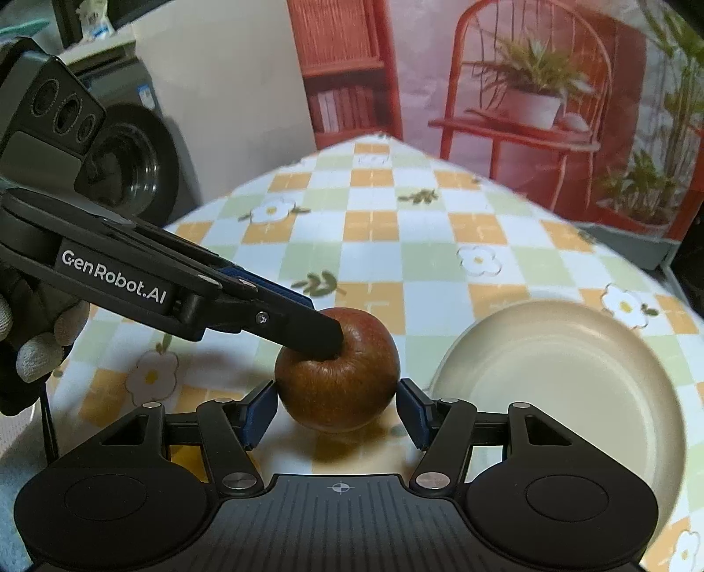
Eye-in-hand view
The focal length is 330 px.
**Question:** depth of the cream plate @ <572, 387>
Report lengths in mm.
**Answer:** 175

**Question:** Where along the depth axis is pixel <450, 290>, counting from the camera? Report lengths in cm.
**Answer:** 25.6

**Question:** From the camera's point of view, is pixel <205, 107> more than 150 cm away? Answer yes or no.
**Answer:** no

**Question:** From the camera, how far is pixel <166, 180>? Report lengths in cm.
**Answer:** 100.3

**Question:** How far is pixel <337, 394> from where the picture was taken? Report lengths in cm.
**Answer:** 12.7

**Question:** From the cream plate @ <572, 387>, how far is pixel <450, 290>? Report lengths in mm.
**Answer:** 125

